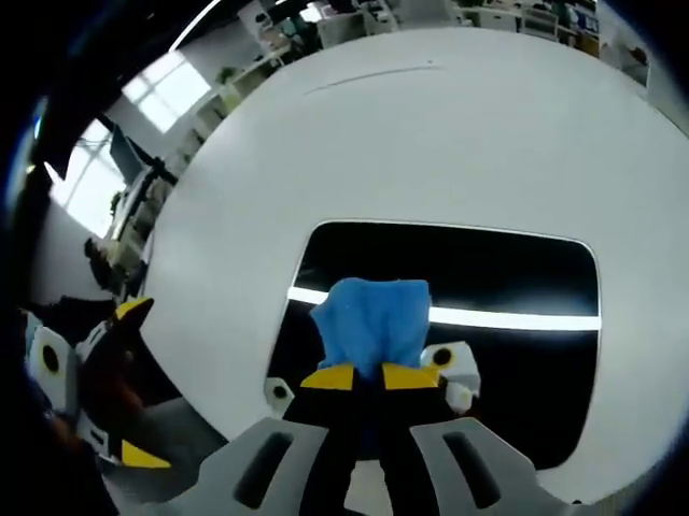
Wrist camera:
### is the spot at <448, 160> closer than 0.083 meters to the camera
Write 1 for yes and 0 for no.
0

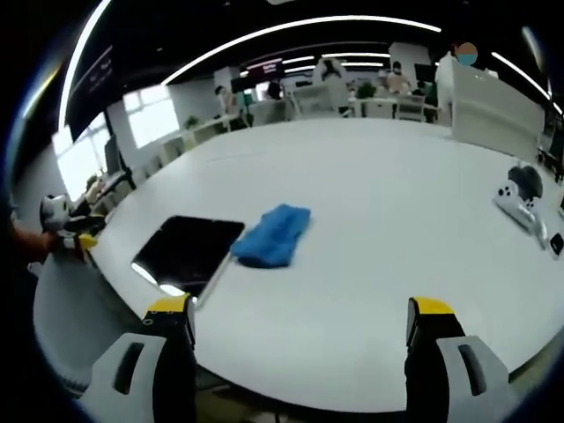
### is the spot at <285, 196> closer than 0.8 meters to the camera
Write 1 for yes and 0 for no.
1

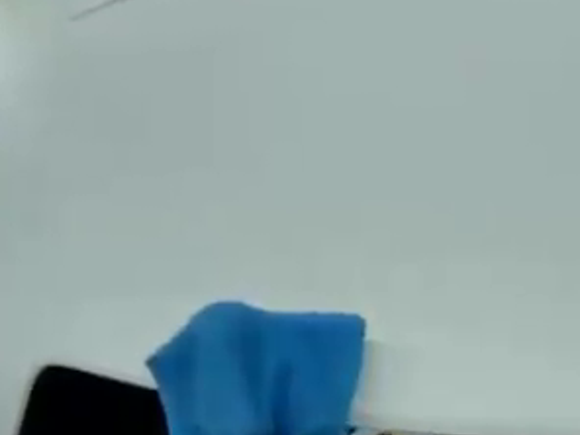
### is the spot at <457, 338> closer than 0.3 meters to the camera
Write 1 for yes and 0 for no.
1

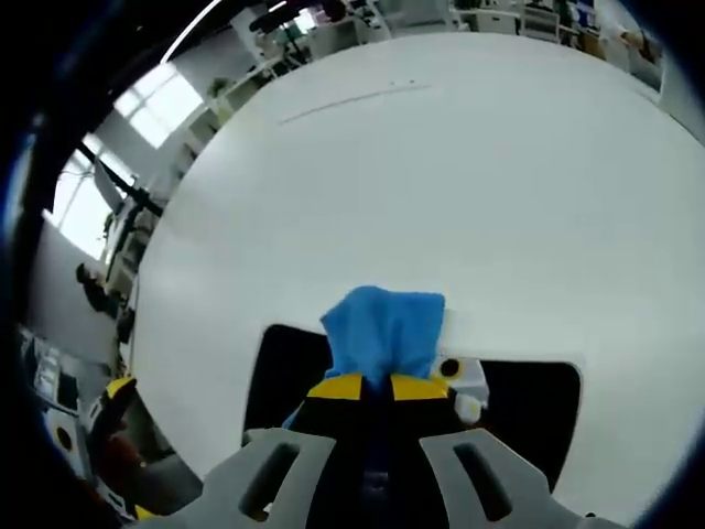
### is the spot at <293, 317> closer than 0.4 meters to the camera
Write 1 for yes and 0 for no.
1

